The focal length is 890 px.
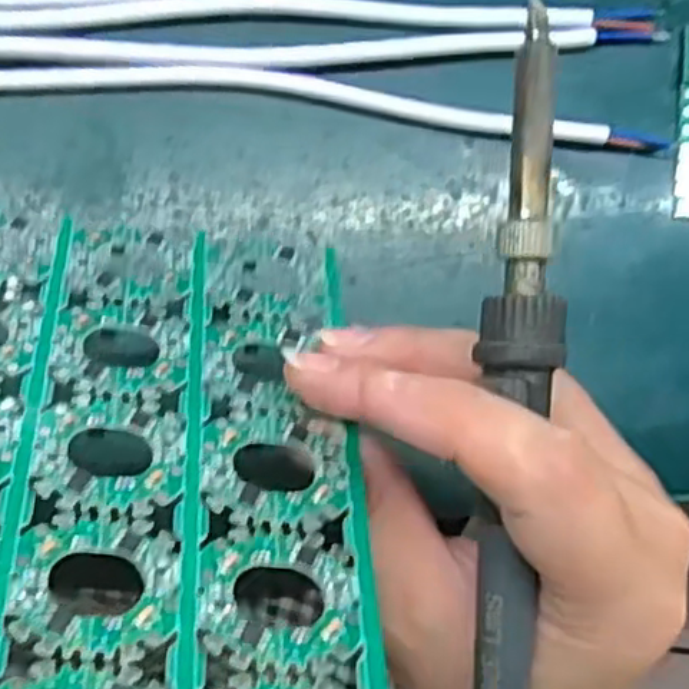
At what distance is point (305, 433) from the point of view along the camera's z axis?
220 millimetres

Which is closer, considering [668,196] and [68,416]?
[68,416]

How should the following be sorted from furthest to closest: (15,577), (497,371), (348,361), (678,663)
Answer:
(678,663), (348,361), (497,371), (15,577)

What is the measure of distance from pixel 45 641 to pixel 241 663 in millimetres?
40

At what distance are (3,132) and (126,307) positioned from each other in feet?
0.320

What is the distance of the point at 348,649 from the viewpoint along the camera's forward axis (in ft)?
0.601

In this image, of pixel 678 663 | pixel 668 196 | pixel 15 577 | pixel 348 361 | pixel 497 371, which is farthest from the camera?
pixel 678 663

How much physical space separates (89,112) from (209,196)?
4.9 centimetres

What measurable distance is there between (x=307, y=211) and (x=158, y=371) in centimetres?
10.7

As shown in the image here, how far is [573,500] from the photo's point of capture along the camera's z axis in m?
0.181

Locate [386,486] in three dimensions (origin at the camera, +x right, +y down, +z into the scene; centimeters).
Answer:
(1.0, 3.6, 22.4)

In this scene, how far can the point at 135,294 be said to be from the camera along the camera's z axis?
0.240 m

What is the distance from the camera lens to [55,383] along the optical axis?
21.1cm

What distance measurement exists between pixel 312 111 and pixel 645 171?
0.123m

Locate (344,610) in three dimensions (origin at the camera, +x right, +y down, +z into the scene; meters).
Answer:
(0.000, 0.057, 0.189)

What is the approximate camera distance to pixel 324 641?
0.183 metres

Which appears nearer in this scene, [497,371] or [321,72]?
[497,371]

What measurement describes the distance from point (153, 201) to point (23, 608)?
162 mm

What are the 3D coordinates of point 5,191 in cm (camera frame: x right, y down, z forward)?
(-11.1, -5.0, 28.2)

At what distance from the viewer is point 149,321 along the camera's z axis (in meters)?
0.234

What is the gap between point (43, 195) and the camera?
0.285 meters

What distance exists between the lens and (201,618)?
0.586 feet
